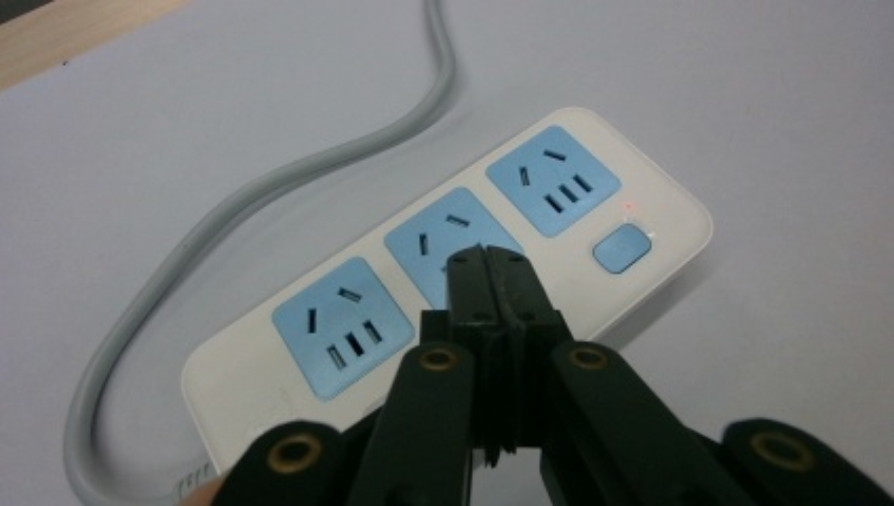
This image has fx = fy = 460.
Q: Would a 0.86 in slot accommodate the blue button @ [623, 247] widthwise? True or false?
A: True
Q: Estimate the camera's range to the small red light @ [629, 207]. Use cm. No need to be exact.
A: About 15 cm
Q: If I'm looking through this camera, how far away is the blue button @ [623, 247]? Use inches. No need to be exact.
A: About 6 in
